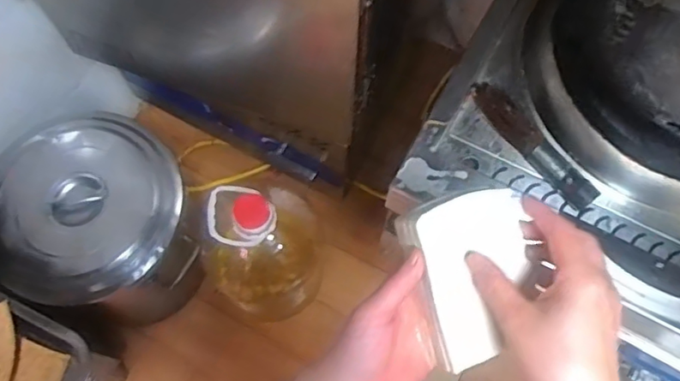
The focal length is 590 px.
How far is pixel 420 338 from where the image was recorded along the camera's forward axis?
1.563 ft

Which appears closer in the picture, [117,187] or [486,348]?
[486,348]

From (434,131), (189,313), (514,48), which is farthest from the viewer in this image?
(189,313)

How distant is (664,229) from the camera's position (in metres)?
0.870

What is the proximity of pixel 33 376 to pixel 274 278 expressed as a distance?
68.1 centimetres

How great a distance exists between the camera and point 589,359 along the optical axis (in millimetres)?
368

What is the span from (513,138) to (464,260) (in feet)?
1.598

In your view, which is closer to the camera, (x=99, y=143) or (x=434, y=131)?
(x=434, y=131)

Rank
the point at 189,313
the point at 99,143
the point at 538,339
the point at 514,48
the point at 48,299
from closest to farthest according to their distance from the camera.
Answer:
the point at 538,339 → the point at 514,48 → the point at 48,299 → the point at 99,143 → the point at 189,313

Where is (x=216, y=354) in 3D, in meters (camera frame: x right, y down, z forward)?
(-0.334, 0.445, 1.574)

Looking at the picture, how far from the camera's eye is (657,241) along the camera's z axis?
0.842m

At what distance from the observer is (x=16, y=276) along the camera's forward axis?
120.2cm

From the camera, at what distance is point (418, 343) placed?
47.5 centimetres

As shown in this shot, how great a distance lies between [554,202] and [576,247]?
0.497m

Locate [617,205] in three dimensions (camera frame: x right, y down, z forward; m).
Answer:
(0.413, 0.022, 0.896)

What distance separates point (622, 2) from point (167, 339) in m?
1.289

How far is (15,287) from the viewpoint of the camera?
3.958 feet

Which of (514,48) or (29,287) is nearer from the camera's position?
(514,48)

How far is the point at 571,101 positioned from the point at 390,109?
927 millimetres

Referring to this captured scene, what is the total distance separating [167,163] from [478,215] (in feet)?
3.085

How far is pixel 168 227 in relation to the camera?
4.067ft

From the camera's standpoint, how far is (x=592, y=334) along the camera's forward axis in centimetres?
37.1

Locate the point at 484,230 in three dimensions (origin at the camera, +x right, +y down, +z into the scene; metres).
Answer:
(0.109, 0.031, 0.452)
